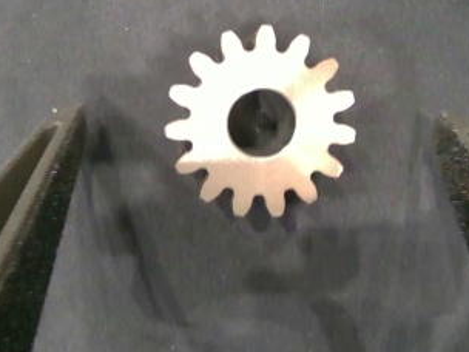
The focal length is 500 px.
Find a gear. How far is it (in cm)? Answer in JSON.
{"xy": [259, 130], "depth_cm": 13.4}
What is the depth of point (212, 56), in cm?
13.2
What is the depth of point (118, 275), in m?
0.137
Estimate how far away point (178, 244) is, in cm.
13.7
